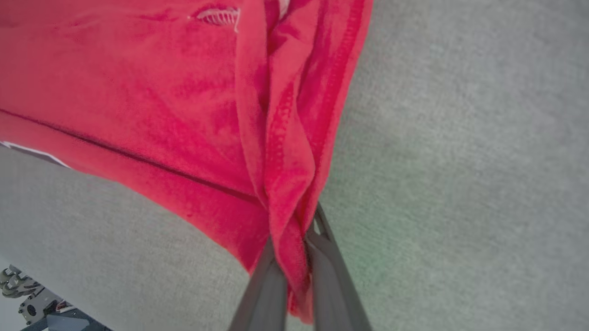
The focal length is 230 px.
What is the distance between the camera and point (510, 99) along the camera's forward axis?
10.9 centimetres

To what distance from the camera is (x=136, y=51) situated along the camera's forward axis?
0.12 m

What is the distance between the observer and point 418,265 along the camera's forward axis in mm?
121

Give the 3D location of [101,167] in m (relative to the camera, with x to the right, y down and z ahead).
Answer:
(-0.110, 0.001, 0.128)

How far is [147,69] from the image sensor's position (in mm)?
122

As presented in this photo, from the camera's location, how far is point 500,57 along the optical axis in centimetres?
10.8

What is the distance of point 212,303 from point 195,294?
12 millimetres

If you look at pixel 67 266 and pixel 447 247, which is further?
pixel 67 266

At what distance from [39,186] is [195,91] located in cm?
13.5

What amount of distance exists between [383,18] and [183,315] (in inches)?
8.28

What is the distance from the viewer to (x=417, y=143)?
114mm

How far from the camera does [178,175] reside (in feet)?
0.41

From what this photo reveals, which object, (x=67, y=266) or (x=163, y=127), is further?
(x=67, y=266)

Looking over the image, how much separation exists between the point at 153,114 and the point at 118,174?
1.56 inches

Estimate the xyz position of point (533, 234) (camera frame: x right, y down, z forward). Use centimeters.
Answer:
(12.4, 3.6, 11.4)

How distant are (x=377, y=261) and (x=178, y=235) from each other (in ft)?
0.38

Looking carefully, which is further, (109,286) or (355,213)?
(109,286)

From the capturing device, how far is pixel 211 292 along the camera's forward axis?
141 mm

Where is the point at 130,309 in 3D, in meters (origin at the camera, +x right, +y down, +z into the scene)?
(-0.115, 0.101, 0.157)

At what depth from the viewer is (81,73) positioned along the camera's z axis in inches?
5.08

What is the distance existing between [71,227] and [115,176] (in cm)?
6.5
